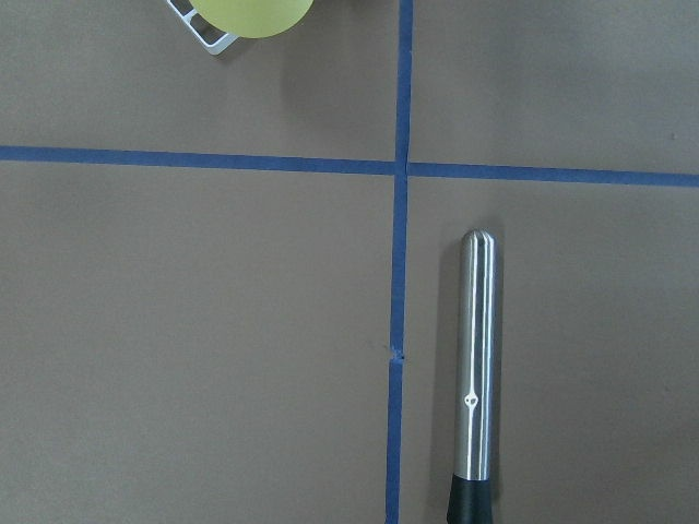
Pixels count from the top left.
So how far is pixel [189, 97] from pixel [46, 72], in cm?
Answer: 9.8 cm
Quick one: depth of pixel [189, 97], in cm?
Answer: 35.5 cm
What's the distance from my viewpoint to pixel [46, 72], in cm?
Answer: 34.8 cm
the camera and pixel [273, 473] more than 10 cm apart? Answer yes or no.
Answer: Yes
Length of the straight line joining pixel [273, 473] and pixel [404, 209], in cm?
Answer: 21.1 cm
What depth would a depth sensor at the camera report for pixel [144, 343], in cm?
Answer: 35.5 cm
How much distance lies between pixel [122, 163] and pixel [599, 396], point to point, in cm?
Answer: 38.3 cm
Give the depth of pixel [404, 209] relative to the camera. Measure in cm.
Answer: 36.6 cm
